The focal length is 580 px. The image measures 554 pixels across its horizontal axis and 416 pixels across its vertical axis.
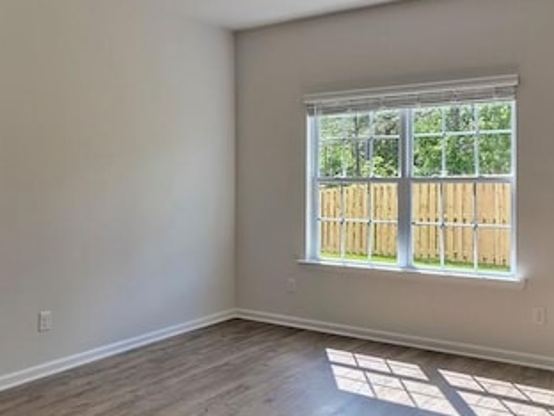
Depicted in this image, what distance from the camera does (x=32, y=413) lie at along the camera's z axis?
3351 mm

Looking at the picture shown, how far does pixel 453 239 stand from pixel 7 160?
3.10 metres

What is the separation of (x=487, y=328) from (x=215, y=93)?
2.99 meters

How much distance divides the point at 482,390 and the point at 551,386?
443mm

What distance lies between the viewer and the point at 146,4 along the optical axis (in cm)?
454

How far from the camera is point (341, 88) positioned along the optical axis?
15.6ft

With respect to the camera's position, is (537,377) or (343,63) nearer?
(537,377)

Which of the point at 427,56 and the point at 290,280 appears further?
the point at 290,280

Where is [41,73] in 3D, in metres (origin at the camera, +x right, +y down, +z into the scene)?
(-1.53, -0.88, 3.87)

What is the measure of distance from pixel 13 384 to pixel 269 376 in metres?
1.58

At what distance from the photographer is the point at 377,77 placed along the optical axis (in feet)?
14.9

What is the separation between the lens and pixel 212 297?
5.29 m

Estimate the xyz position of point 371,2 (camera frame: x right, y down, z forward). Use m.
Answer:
(0.75, -1.60, 4.45)

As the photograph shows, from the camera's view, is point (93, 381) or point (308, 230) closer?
point (93, 381)

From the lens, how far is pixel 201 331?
16.4 ft

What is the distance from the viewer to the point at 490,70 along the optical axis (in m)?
4.02

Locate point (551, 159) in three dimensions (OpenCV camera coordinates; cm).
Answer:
(186, -33, 384)

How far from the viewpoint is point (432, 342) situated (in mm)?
4409

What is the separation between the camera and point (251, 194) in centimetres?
539

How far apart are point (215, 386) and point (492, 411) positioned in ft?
5.38

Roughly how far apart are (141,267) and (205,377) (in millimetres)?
1140
